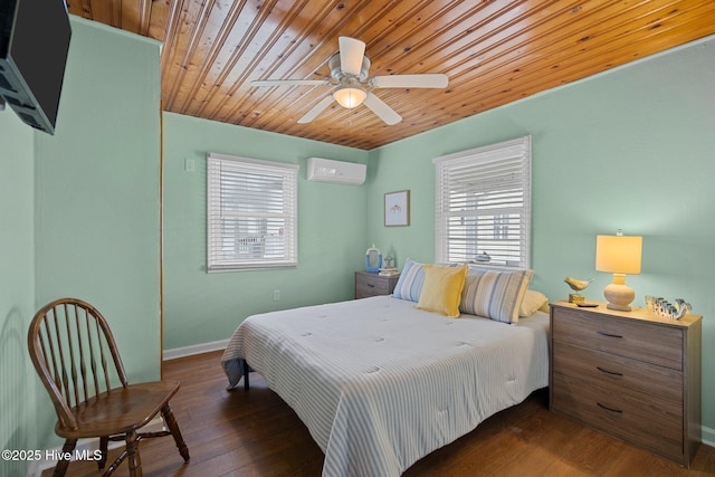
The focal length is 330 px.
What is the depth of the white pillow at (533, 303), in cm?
269.5
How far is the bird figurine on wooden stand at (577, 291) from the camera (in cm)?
241.4
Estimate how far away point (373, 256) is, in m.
4.457
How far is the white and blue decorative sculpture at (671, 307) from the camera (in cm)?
196.3
